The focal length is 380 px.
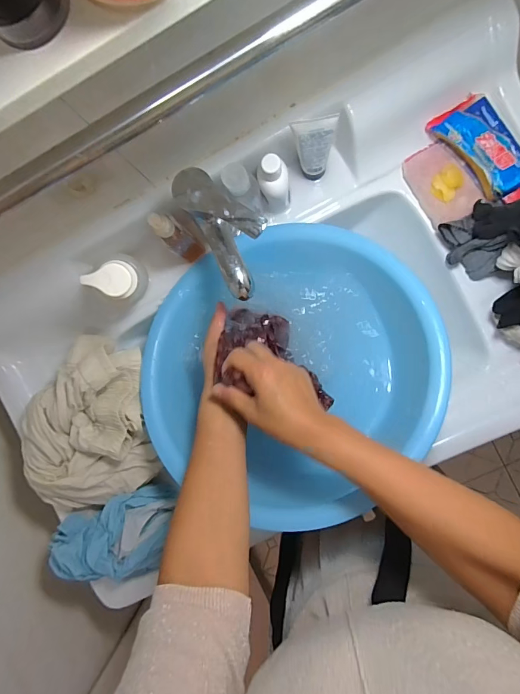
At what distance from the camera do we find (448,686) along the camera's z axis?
216 millimetres

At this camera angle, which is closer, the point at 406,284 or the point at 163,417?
the point at 406,284

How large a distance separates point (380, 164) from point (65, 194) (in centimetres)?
39.1

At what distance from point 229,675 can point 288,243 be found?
0.461 metres

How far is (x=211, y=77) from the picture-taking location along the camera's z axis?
0.231m

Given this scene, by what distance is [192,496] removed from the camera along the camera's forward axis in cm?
38.7

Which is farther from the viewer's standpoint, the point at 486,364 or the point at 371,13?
the point at 486,364

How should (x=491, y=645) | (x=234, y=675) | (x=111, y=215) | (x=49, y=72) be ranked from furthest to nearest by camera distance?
(x=111, y=215) > (x=234, y=675) > (x=491, y=645) > (x=49, y=72)

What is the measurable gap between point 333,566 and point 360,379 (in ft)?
0.783

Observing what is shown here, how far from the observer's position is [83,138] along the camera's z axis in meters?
0.239

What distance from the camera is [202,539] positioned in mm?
362

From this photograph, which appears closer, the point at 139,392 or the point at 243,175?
the point at 243,175

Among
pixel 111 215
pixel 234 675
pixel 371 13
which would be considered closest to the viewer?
pixel 234 675

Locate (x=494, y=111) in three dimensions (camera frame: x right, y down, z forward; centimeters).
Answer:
(28.6, -28.7, 45.5)

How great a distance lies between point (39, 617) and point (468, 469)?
124.6 cm

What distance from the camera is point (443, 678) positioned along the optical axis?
22.1 centimetres

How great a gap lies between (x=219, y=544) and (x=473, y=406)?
0.375 m

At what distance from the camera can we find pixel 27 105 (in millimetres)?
172

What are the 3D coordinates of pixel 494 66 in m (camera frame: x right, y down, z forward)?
(0.282, -0.337, 0.446)

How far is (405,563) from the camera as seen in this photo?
0.418m

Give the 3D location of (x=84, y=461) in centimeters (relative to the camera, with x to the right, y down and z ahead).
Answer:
(-23.4, 15.3, 52.0)

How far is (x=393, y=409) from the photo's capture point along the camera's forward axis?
1.715 feet

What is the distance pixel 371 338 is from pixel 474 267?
0.159 m
